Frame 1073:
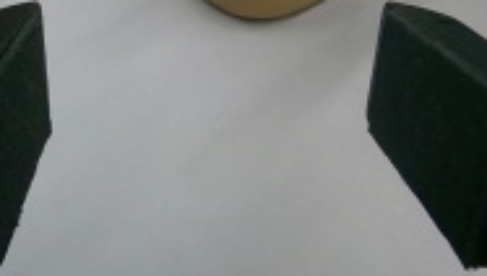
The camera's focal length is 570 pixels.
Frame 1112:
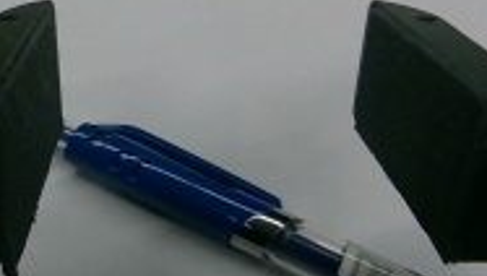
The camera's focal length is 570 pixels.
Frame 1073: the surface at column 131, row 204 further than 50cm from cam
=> no
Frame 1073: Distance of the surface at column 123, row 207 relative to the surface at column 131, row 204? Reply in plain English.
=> Going straight from the surface at column 131, row 204 to the surface at column 123, row 207 covers 0.3cm.
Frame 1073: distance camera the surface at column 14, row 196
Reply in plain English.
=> The camera is separated from the surface at column 14, row 196 by 8.5cm.
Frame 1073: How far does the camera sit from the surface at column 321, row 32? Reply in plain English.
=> The camera's distance to the surface at column 321, row 32 comes out to 24.9cm.
